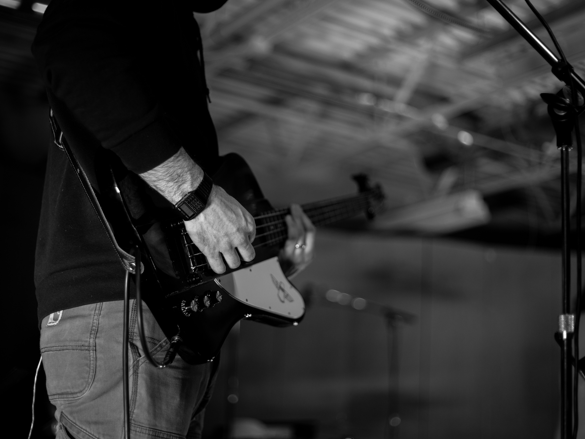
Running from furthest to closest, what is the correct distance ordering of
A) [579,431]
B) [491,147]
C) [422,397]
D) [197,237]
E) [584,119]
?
1. [422,397]
2. [491,147]
3. [584,119]
4. [579,431]
5. [197,237]

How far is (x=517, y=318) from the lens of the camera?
8941 millimetres

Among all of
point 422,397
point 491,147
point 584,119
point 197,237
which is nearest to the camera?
point 197,237

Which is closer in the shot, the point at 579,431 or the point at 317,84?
the point at 579,431

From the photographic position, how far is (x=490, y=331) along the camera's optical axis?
883 centimetres

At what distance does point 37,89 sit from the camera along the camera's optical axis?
5.60 m

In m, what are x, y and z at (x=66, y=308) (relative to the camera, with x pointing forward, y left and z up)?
(1.11, 0.42, -0.17)

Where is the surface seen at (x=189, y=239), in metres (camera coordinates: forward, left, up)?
(1.14, 0.20, -0.04)

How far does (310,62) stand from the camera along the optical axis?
212 inches

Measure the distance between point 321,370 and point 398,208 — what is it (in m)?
2.40

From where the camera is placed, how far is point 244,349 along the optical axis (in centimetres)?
734

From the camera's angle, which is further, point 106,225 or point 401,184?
point 401,184

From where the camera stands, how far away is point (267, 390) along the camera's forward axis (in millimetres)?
7468

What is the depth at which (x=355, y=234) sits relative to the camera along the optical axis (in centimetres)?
835

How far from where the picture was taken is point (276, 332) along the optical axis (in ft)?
24.9

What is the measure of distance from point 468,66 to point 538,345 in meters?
5.32

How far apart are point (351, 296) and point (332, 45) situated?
374cm

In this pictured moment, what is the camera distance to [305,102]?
19.8 feet

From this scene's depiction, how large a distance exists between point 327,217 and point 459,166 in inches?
216

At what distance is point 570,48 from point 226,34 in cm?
237

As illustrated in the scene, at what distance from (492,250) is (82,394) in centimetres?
860

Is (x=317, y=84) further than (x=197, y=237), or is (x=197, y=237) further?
(x=317, y=84)

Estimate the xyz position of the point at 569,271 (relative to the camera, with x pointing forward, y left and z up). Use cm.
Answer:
(123, -57, -11)
